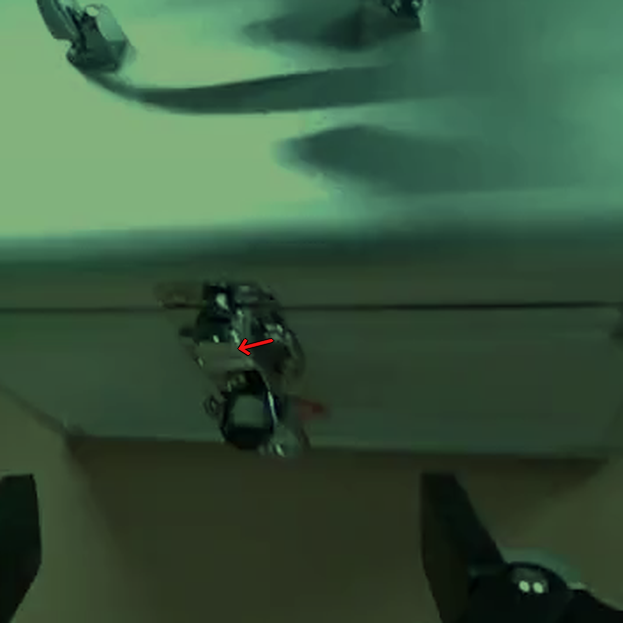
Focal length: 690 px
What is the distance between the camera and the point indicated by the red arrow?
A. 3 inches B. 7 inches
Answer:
B
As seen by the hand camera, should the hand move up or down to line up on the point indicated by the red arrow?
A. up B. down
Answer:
A
